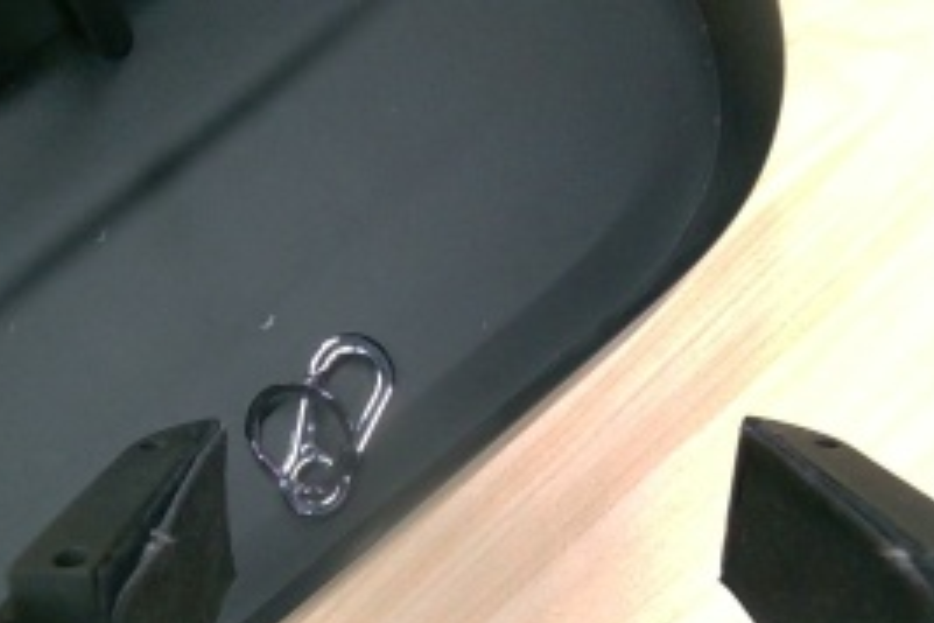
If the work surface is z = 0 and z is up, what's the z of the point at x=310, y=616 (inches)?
The point at x=310, y=616 is 0.0 inches above the work surface.
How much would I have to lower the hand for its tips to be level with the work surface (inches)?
The fingertips are 3.6 inches off the work surface.
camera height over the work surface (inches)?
The lens's height over the work surface is 8.0 inches.
